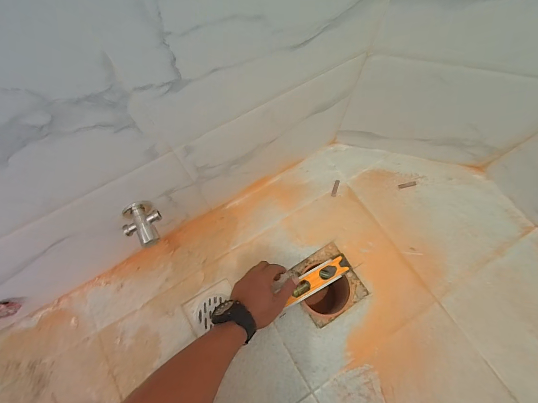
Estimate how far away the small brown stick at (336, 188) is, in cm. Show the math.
Opposite edges: (338, 179), (332, 197)
True size ≈ 4.1 cm
Size in the image = sqrt((338 - 332)^2 + (197 - 179)^2) = 19 px
Focal length ≈ 280 px
Distance = focal length * true size / size in the image = 280 * 4.1 / 19 = 60.4 cm
